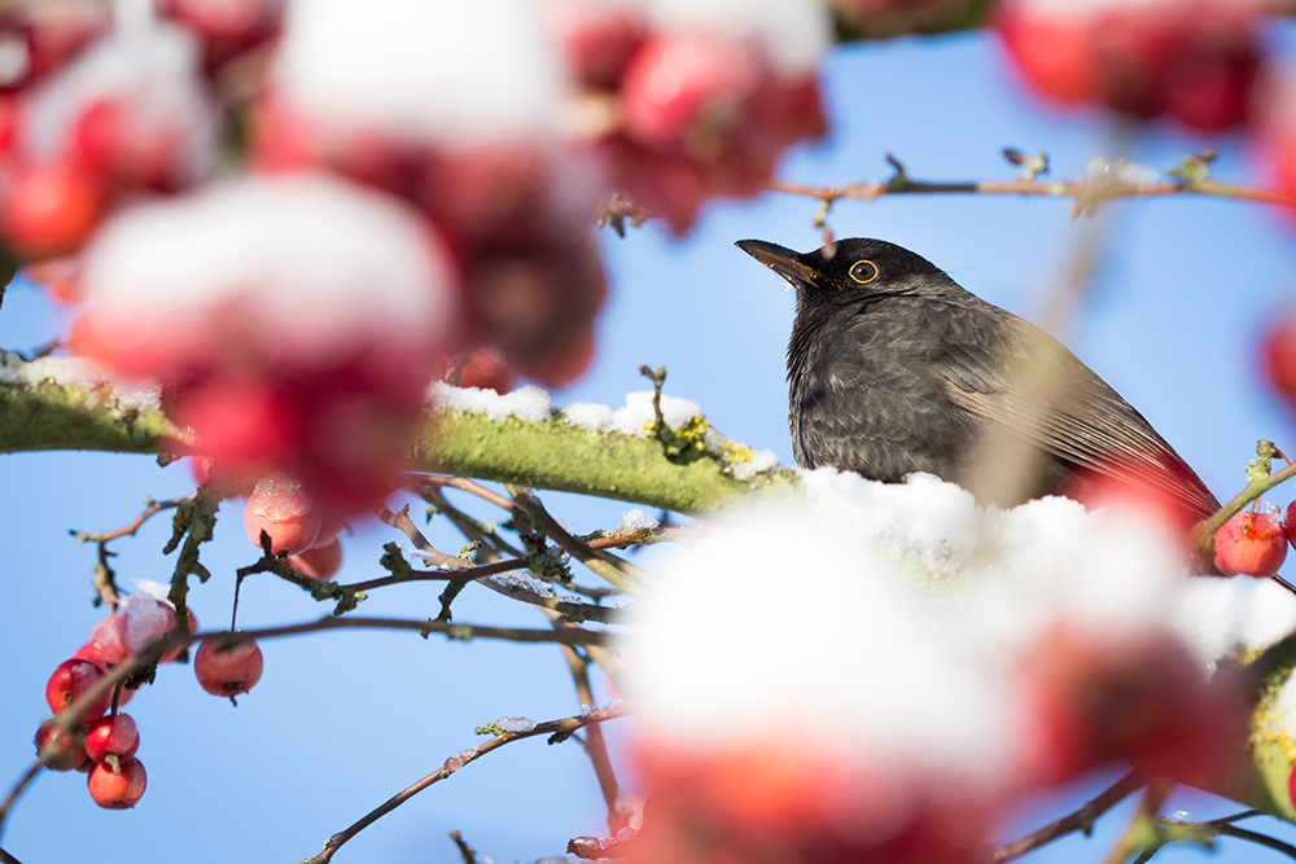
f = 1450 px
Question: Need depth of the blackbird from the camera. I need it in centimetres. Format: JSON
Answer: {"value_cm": 49.9}

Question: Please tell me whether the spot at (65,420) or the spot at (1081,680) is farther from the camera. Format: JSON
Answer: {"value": "spot at (65,420)"}

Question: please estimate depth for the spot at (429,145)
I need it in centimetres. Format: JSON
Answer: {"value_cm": 14.4}

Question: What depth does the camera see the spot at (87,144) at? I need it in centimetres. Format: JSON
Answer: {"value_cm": 14.9}

